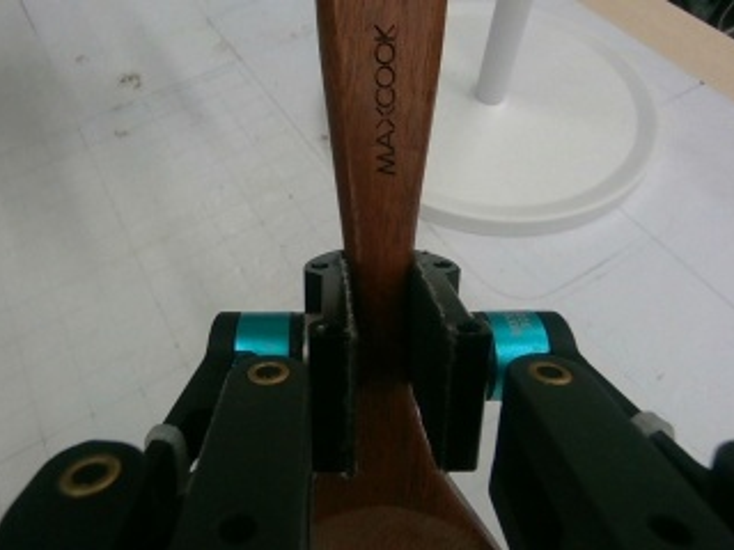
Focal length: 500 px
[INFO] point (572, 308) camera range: 262mm.
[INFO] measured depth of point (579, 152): 305mm.
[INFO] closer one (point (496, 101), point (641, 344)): Point (641, 344).
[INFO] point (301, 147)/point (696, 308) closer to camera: Point (696, 308).
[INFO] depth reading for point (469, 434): 75mm.
